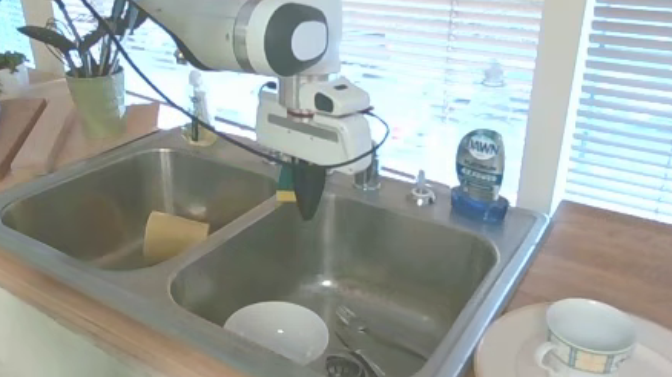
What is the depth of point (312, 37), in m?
0.704
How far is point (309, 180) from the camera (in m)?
0.850
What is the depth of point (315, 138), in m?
0.809
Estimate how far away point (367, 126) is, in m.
0.777
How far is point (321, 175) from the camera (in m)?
0.853
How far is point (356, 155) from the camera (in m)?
0.770
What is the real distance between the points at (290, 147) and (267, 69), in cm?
17.9
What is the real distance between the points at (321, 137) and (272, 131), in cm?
10.2
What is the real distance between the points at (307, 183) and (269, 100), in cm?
13.1
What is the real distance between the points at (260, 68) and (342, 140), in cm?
14.5
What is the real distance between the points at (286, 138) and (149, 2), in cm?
28.3
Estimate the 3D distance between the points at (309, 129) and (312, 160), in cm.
4.5
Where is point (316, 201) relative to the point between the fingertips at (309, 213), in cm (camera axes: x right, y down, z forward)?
1.1, -1.9, -1.4
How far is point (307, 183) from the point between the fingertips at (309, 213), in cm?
5.6
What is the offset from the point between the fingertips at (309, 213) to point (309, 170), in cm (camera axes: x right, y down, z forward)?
-0.1, -6.3, -4.2
